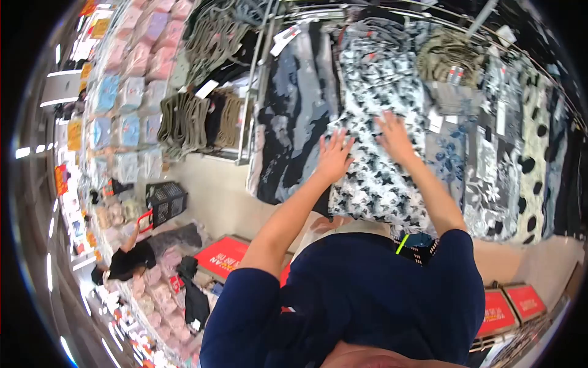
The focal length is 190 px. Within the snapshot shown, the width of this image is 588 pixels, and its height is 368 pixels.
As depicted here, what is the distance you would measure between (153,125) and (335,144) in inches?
82.97

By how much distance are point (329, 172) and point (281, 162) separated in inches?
9.04

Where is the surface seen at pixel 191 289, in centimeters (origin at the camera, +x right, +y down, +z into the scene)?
(-87.2, 79.1, 108.9)

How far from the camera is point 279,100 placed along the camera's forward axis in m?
0.605

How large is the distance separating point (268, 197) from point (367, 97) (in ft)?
1.617

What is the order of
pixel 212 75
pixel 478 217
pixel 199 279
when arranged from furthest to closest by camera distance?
1. pixel 199 279
2. pixel 212 75
3. pixel 478 217

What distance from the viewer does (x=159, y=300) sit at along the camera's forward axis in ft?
6.298

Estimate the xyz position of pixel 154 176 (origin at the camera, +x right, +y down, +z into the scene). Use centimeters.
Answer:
(-172.8, -10.0, 165.7)

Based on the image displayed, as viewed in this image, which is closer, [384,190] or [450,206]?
[450,206]

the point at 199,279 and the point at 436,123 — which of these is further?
the point at 199,279

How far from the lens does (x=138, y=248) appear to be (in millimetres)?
1457

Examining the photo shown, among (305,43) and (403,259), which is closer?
(403,259)

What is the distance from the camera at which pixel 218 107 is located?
2.118 feet

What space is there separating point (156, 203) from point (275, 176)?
199.9 centimetres

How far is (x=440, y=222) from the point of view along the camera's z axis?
1.206 ft

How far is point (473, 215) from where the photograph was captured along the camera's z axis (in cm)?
42.7

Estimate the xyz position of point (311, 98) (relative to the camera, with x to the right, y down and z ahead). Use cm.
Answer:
(2.2, -28.9, 57.8)

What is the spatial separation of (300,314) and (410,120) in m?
0.596

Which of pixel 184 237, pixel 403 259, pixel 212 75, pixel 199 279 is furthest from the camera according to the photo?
pixel 184 237

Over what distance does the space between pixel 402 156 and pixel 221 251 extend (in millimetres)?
1732

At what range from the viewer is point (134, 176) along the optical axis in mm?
1503

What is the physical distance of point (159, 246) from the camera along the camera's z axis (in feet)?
4.561

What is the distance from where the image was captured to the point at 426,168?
413mm
